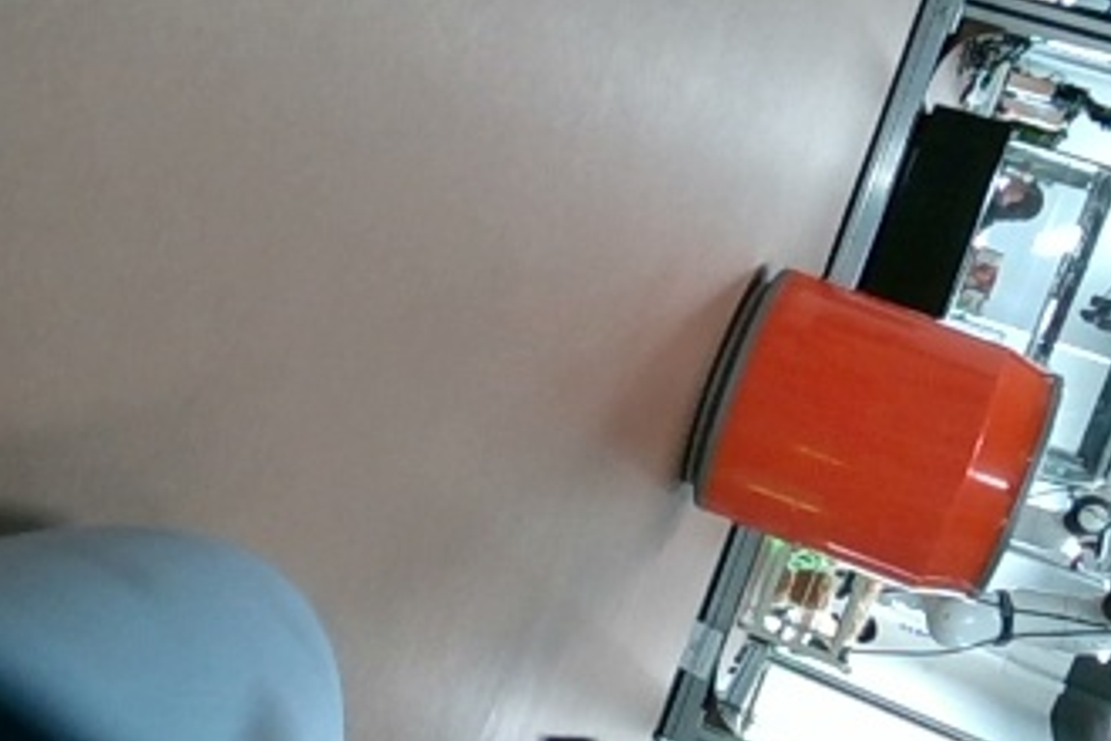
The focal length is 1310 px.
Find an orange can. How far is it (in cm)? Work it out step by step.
Pixel: (870, 436)
Opposite edges: (826, 549), (914, 316)
Apparent size = √((914 - 826)² + (549 - 316)²) = 249 px
Actual size ≈ 16.2 cm
Depth = focal length × actual size / apparent size = 1310 × 16.2 / 249 = 85.2 cm
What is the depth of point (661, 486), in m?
0.841
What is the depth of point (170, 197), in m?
0.211
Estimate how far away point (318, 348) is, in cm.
28.4
